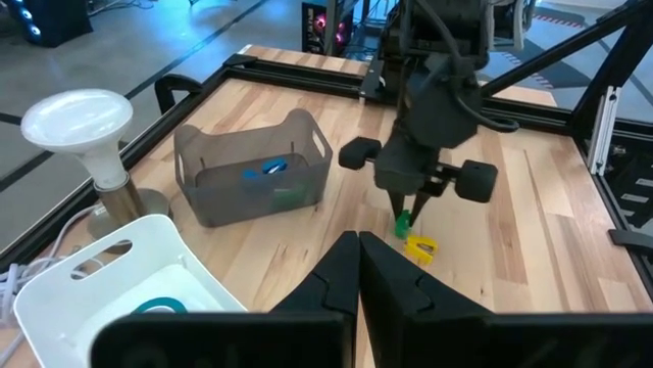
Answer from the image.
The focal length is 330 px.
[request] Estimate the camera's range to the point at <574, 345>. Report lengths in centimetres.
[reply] 3.6 cm
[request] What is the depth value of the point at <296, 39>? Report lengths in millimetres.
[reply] 3134 mm
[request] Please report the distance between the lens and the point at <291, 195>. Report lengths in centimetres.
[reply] 44.7 cm
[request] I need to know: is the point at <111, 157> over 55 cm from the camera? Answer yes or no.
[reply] No
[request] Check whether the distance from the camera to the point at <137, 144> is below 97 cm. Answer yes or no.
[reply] Yes
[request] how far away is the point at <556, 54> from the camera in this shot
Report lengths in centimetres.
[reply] 55.4 cm
